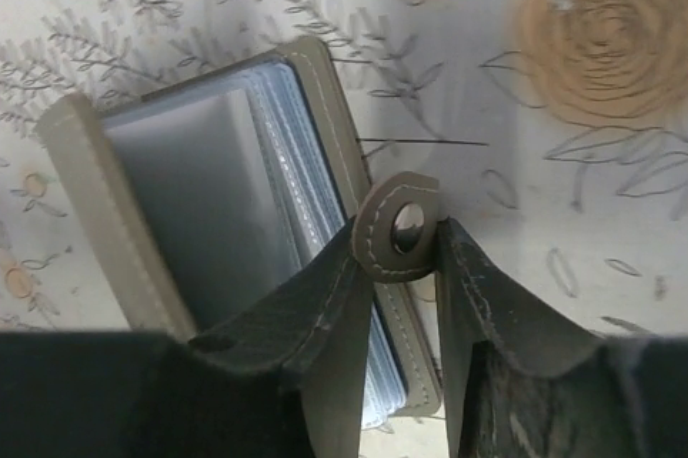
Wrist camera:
Is the gripper pointing at the card holder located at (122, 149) tightly enough, meaning within 3 cm?
Nope.
gripper pushed 0.9 cm where it points... still short of the card holder?
Yep.
